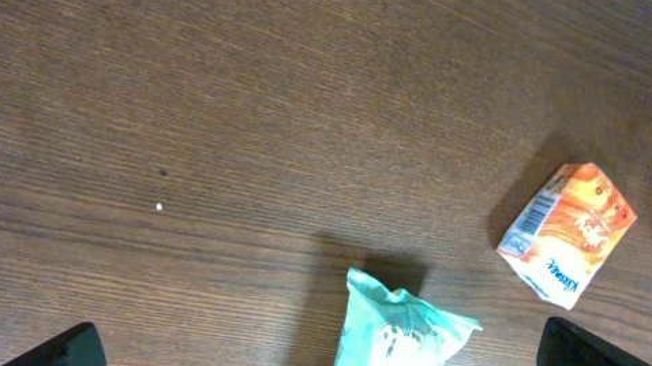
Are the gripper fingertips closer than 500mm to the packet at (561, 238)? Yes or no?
yes
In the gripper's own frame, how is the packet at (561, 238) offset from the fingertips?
right 138mm; down 66mm; forward 147mm
